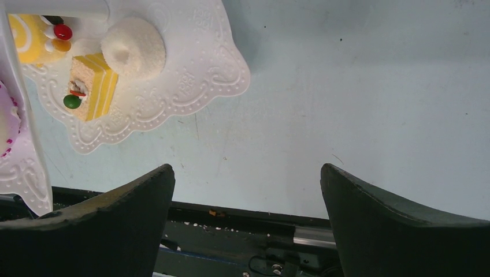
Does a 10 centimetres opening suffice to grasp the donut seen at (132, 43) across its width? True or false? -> True.
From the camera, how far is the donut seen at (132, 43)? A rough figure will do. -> It's 22 centimetres away.
